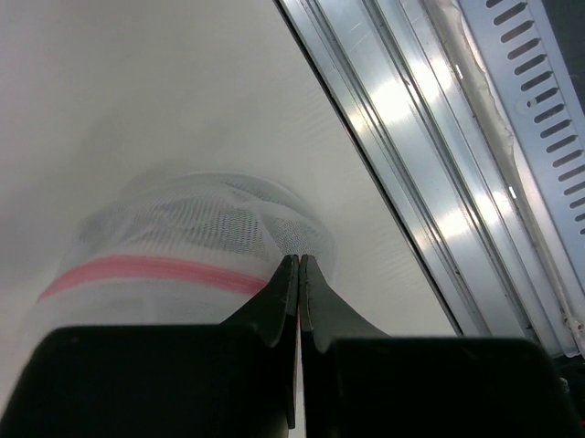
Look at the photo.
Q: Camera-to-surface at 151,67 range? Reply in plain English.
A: 24.2 cm from the camera.
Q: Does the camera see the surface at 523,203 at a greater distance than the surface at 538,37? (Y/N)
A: Y
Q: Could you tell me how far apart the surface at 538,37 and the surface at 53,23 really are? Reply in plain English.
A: About 31.0 cm, straight-line.
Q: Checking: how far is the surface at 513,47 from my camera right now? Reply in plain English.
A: 21.3 cm from the camera.
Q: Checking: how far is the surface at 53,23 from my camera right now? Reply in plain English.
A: That's 23.9 cm.
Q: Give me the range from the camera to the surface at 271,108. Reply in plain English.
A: 24.3 cm, roughly.
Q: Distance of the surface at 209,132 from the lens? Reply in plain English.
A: About 25.3 cm from the camera.
